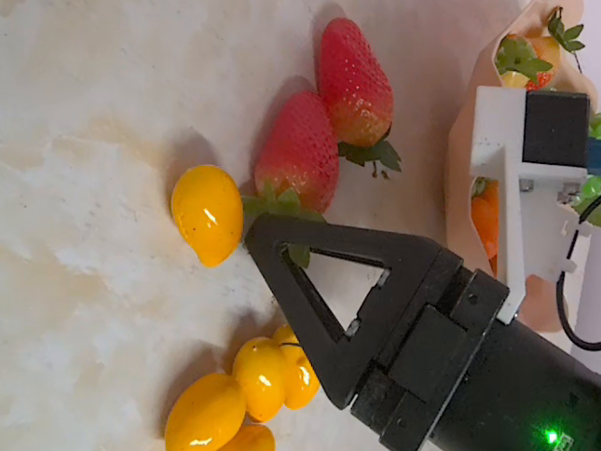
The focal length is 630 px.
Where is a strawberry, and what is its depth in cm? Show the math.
Pixel: (294, 165)
Edges: (266, 140), (337, 158)
Size in the image = √((337 − 266)² + (158 − 140)²) = 73 px
True size ≈ 3.4 cm
Depth = focal length × true size / size in the image = 630 × 3.4 / 73 = 29.3 cm
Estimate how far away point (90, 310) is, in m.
0.22
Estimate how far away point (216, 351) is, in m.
0.27
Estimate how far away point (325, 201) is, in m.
0.29
